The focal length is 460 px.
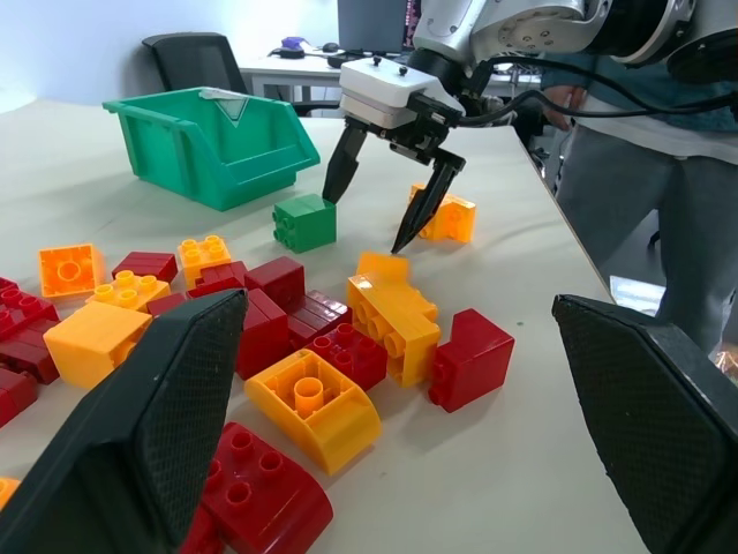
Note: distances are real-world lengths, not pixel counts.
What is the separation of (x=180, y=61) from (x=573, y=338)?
1.112 meters

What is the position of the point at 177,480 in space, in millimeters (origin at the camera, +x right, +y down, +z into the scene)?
(-28, 30, 65)

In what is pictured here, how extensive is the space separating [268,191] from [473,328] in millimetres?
294

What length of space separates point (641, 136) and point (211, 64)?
3.083 feet

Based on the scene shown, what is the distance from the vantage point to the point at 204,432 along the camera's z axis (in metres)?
0.076

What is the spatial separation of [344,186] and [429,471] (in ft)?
0.768

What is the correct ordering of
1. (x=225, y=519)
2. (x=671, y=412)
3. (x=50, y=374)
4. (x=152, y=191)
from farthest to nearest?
(x=152, y=191) → (x=50, y=374) → (x=225, y=519) → (x=671, y=412)

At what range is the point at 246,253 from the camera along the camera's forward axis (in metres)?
0.351

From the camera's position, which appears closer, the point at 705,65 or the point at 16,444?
the point at 16,444

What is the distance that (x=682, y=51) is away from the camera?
310 mm

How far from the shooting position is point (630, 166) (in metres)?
0.834

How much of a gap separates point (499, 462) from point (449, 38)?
0.260 metres

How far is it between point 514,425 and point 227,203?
0.315m

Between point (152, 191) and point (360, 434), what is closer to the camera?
point (360, 434)

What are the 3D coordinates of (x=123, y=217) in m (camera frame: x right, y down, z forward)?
(-0.218, -0.054, 0.400)

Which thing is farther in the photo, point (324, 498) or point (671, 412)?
point (324, 498)

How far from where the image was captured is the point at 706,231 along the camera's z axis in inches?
32.09

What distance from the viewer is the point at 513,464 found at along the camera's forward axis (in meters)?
0.199

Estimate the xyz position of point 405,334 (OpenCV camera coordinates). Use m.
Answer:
(0.017, 0.027, 0.218)

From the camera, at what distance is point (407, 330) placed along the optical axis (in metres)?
0.221

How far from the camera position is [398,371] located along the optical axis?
8.98 inches

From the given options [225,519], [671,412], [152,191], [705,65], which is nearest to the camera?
[671,412]

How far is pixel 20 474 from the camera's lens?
18.3cm
